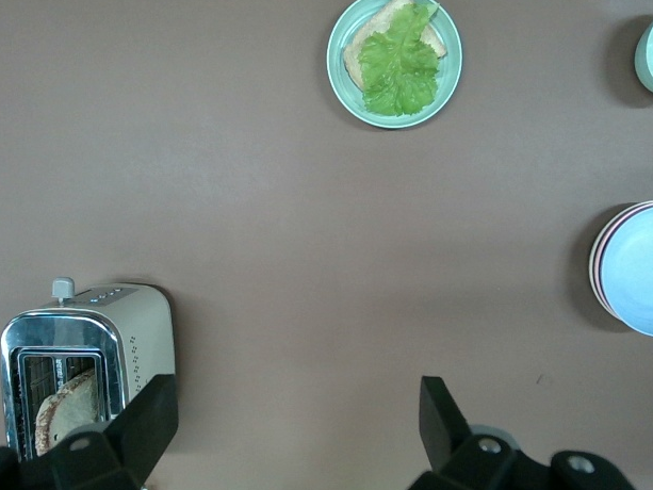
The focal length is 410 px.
Measure the straight-line distance from pixel (x=591, y=58) to pixel (x=63, y=436). Report lengths in mm. No need to be exact.
=> 889mm
Which is farther away in this picture, pixel (x=280, y=279) or pixel (x=63, y=436)?
=> pixel (x=280, y=279)
Work out how far pixel (x=591, y=58) is from the camera's viewpoint. Report lengths in mm. No need to be exact.
=> 628mm
What's the straight distance from pixel (x=146, y=244) over to pixel (x=263, y=221)? Report lengths in mm. No need to be exact.
=> 194mm
Give the depth of pixel (x=146, y=244) relative to the camera. Report lengths in mm. No need to be exact.
=> 662mm
What's the camera's distance to pixel (x=134, y=329)? Report lengths in mm. No need to be exact.
=> 548mm
I'd like the distance from the camera to pixel (x=510, y=221). Report lengths in mm. No need to be exact.
=> 657mm
